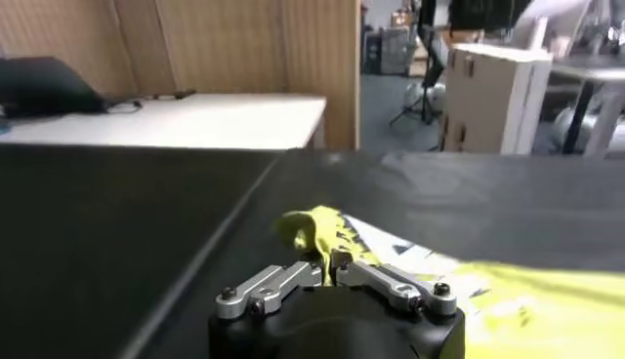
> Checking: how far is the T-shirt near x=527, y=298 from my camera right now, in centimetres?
28.4 cm
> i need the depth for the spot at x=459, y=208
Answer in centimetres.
45.0 cm
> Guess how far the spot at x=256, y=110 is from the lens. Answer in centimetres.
102.3 cm
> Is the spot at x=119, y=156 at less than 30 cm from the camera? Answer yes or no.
No
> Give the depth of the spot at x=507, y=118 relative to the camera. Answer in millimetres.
1152 mm
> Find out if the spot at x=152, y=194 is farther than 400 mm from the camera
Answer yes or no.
Yes
